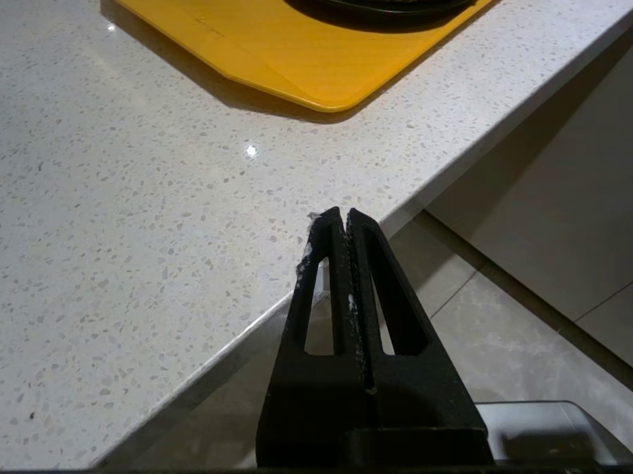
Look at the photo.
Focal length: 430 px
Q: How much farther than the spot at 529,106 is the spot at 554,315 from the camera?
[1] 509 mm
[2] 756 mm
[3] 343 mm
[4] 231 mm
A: [2] 756 mm
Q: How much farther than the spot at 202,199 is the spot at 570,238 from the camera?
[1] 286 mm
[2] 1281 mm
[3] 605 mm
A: [3] 605 mm
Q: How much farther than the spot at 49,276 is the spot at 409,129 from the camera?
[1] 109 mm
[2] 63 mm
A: [2] 63 mm
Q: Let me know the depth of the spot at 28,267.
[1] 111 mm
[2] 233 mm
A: [2] 233 mm
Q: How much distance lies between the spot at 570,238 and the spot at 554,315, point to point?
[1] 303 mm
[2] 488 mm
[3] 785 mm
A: [1] 303 mm
